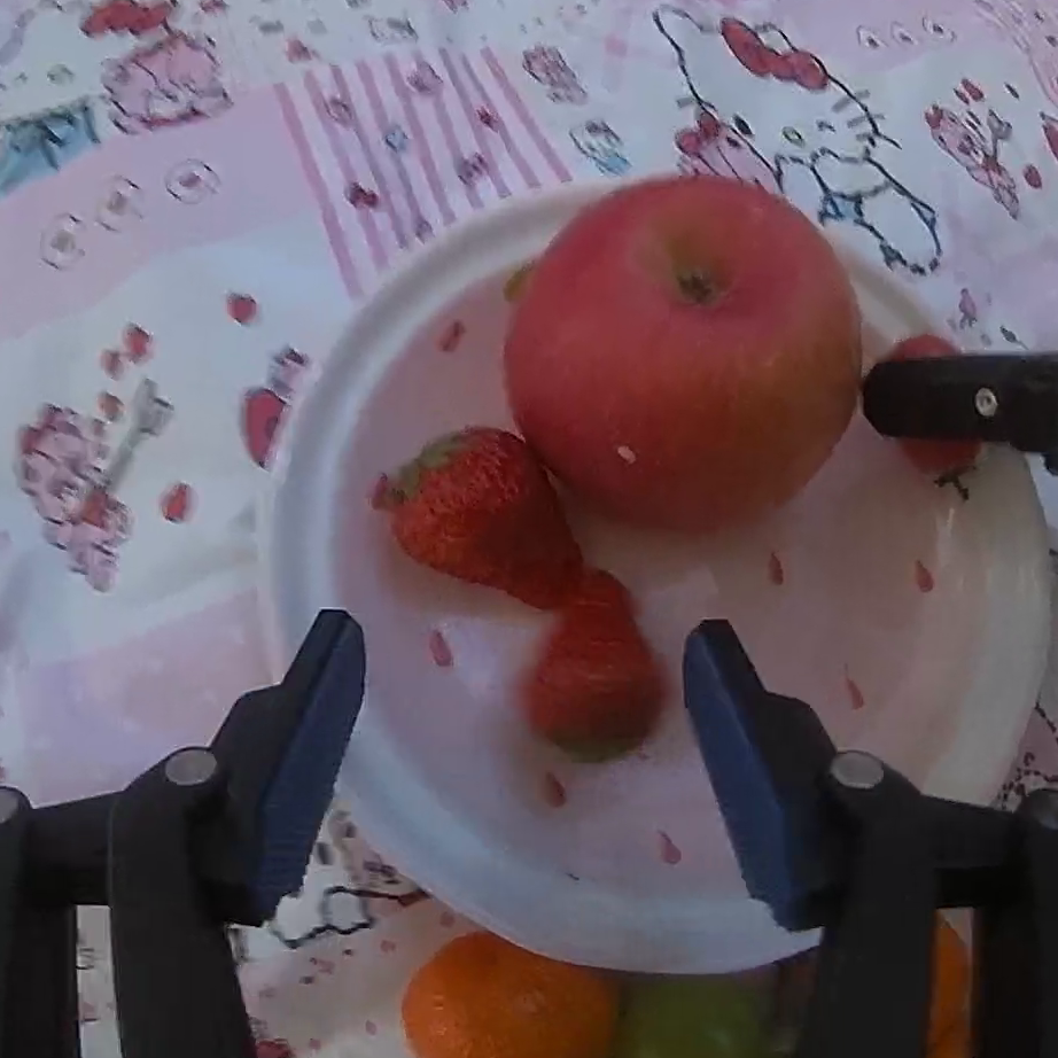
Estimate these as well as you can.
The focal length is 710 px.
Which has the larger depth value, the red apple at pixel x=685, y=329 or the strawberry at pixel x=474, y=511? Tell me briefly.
Farther: the strawberry

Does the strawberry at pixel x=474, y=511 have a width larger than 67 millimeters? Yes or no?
No.

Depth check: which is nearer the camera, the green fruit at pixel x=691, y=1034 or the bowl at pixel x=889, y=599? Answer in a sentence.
The green fruit is nearer.

